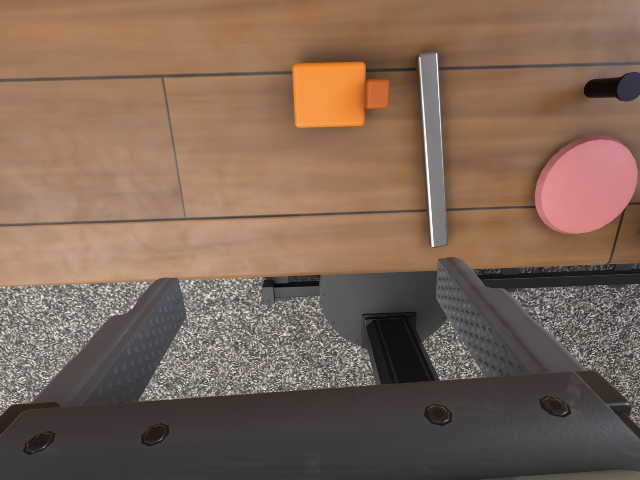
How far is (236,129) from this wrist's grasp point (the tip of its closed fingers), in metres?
0.227

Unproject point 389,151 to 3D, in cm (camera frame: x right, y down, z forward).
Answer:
(6.6, -8.4, 35.1)

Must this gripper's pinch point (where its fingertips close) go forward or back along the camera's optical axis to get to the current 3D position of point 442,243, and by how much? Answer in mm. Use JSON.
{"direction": "forward", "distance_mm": 210}

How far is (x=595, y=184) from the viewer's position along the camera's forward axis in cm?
35.3

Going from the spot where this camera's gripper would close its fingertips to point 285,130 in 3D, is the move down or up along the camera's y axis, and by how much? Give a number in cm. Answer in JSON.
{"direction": "up", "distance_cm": 12.2}

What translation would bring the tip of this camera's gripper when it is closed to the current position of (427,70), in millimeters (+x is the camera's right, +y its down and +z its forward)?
(96, -165, 153)

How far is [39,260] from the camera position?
37.8 cm

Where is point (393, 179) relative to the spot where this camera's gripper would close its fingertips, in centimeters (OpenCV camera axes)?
(7.6, -8.0, 19.8)

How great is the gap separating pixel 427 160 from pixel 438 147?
0.048ft

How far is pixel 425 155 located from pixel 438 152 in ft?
0.039

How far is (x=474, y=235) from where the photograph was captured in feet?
1.258

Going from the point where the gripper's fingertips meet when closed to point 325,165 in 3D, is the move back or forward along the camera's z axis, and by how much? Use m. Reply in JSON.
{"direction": "forward", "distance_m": 0.191}

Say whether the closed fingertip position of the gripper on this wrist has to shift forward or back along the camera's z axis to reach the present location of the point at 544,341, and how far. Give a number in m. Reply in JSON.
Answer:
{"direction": "back", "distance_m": 0.061}

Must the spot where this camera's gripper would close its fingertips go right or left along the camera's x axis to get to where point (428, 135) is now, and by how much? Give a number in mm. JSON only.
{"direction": "right", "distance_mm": 103}

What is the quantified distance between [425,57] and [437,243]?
0.560ft

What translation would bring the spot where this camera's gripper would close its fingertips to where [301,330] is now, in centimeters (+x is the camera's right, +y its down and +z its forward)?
(-6.6, 32.5, 125.3)

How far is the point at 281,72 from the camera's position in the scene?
1.062ft

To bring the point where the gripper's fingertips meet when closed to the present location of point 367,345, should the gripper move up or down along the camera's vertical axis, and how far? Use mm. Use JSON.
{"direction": "down", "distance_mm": 291}

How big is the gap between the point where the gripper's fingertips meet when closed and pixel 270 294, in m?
1.150

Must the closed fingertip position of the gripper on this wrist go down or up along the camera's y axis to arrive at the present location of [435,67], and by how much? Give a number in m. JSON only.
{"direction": "up", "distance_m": 0.168}
